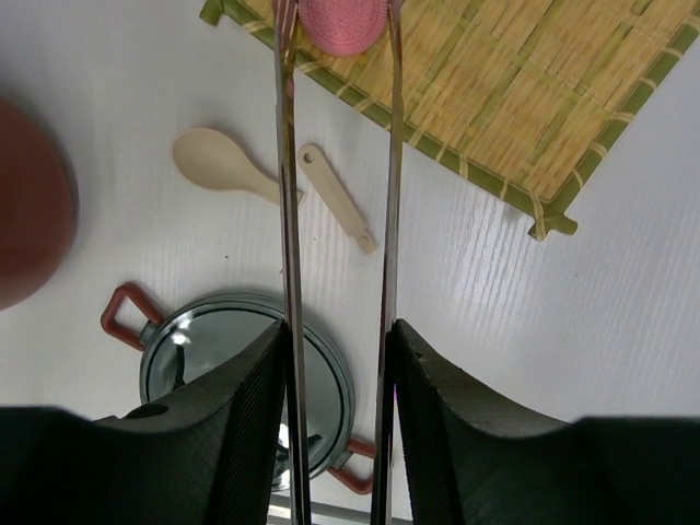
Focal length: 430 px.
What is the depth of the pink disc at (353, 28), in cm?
21.8
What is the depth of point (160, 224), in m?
0.267
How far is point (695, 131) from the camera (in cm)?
22.2
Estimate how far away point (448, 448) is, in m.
0.064
